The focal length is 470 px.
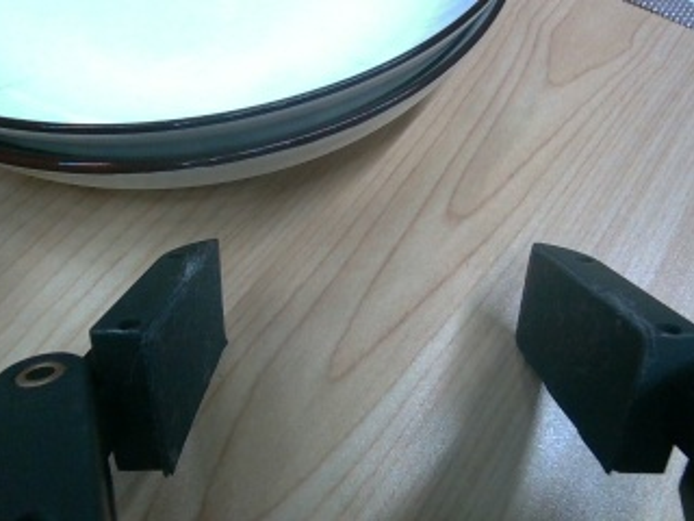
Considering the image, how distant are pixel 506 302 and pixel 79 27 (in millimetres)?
135

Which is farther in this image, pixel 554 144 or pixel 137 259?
pixel 554 144

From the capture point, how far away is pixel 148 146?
0.269 feet

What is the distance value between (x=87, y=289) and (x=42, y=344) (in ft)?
0.049

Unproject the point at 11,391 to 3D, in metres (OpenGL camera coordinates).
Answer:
(-0.042, -0.016, -0.057)

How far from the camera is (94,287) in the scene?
10.7 centimetres

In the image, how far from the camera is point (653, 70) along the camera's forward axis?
0.147 meters

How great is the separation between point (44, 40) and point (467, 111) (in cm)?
11.8

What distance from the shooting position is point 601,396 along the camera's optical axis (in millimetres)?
70

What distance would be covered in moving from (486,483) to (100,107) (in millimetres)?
121

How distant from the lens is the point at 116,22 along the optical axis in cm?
13.0

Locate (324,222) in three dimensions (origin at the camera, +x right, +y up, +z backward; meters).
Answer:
(-0.006, 0.009, -0.117)

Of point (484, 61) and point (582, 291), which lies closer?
point (582, 291)

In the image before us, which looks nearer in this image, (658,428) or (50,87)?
(658,428)

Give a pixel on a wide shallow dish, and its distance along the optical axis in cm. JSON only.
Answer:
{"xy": [194, 140], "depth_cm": 8.2}

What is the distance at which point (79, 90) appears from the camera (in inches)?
4.60

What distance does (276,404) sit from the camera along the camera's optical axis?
0.097 m

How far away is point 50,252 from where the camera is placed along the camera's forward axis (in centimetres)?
11.1
